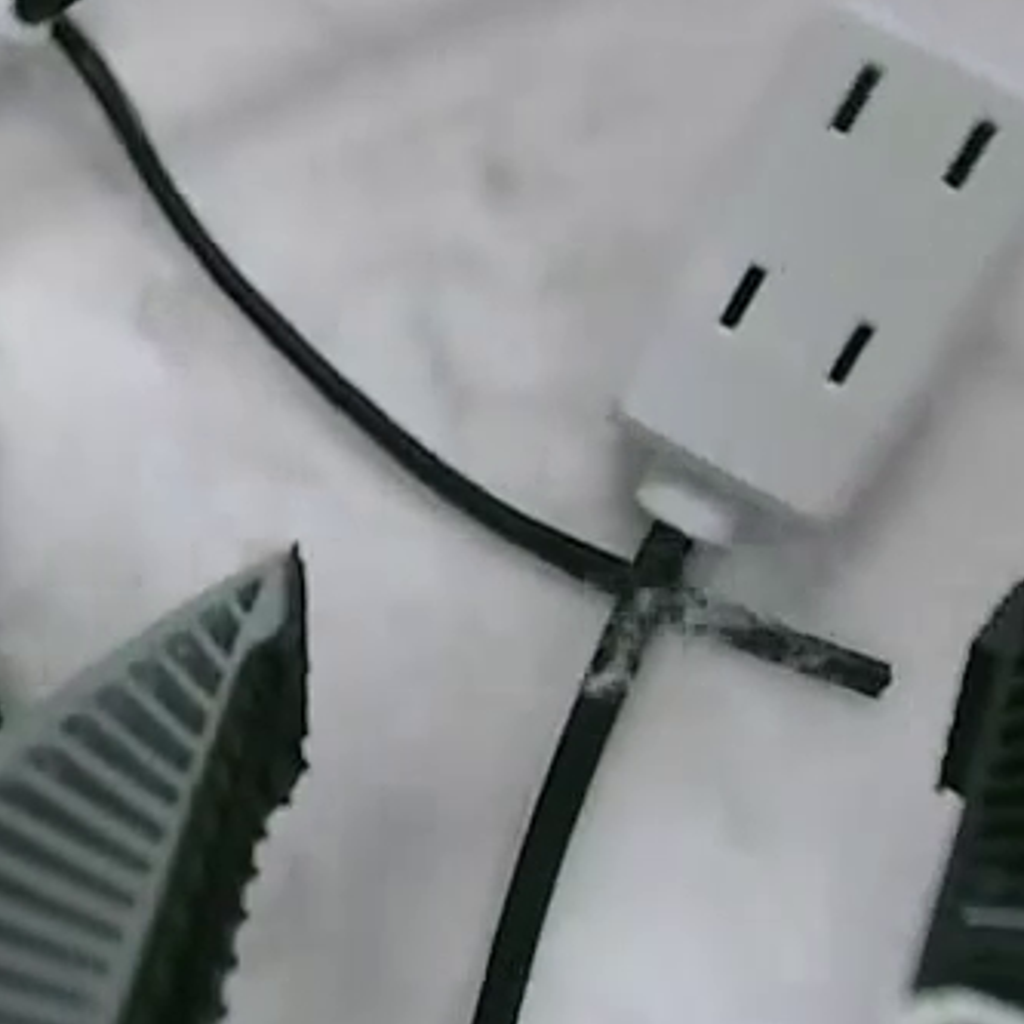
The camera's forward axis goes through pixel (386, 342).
Camera-frame coordinates of the white plug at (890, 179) (x right, y down, z forward), in millimetres?
Answer: 49, -16, 136
